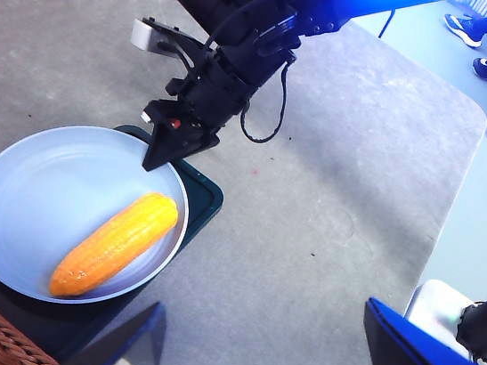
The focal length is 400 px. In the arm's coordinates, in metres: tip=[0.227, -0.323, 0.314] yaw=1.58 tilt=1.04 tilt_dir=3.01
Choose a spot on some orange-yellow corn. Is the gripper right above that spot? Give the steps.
Orange-yellow corn: at (118, 243)
Going straight down, the gripper lands: below the picture
Offset right in the picture ≈ -0.090 m
Offset up in the picture ≈ 0.168 m
Picture right, in the arm's axes = (cos(yaw), sin(yaw)) = (cos(1.58), sin(1.58)) = (-0.009, 1.000)
Picture up, in the arm's axes = (-sin(yaw), cos(yaw)) = (-1.000, -0.009)
Move = offset right × picture right + offset up × picture up = -0.090 × (-0.009, 1.000) + 0.168 × (-1.000, -0.009) = (-0.167, -0.092) m
Target = tip + move = (0.227, -0.323) + (-0.167, -0.092) = (0.060, -0.415) m
Distance to move = √((-0.167)² + (-0.092)²) = 0.191 m
Lined up (within 0.02 m)? 0.191 ≥ 0.02, so no
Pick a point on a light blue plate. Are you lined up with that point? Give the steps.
Light blue plate: at (37, 177)
Going straight down, the gripper lands: below the picture
Offset right in the picture ≈ -0.195 m
Offset up in the picture ≈ 0.256 m
Picture right, in the arm's axes = (cos(yaw), sin(yaw)) = (cos(1.58), sin(1.58)) = (-0.009, 1.000)
Picture up, in the arm's axes = (-sin(yaw), cos(yaw)) = (-1.000, -0.009)
Move = offset right × picture right + offset up × picture up = -0.195 × (-0.009, 1.000) + 0.256 × (-1.000, -0.009) = (-0.254, -0.197) m
Target = tip + move = (0.227, -0.323) + (-0.254, -0.197) = (-0.027, -0.520) m
Distance to move = √((-0.254)² + (-0.197)²) = 0.321 m
Lined up (within 0.02 m)? 0.321 ≥ 0.02, so no
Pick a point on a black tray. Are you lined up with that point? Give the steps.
Black tray: at (202, 190)
Going straight down, the gripper lands: below the picture
Offset right in the picture ≈ -0.017 m
Offset up in the picture ≈ 0.278 m
Picture right, in the arm's axes = (cos(yaw), sin(yaw)) = (cos(1.58), sin(1.58)) = (-0.009, 1.000)
Picture up, in the arm's axes = (-sin(yaw), cos(yaw)) = (-1.000, -0.009)
Move = offset right × picture right + offset up × picture up = -0.017 × (-0.009, 1.000) + 0.278 × (-1.000, -0.009) = (-0.278, -0.020) m
Target = tip + move = (0.227, -0.323) + (-0.278, -0.020) = (-0.051, -0.343) m
Distance to move = √((-0.278)² + (-0.020)²) = 0.279 m
Lined up (within 0.02 m)? 0.279 ≥ 0.02, so no
